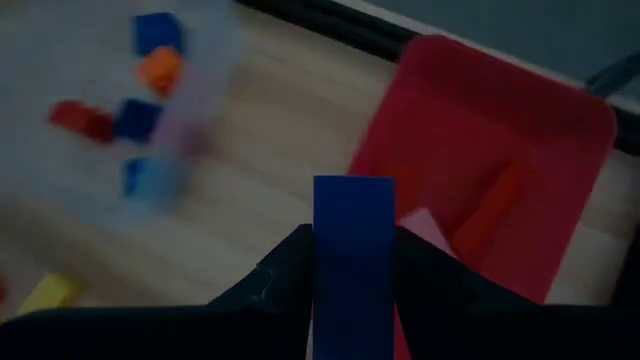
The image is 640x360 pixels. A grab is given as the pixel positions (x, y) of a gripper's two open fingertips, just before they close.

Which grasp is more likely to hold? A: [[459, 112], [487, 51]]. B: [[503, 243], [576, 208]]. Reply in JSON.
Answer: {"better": "A", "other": "off_balance"}

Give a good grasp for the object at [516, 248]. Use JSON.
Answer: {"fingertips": [[361, 114], [397, 130]]}

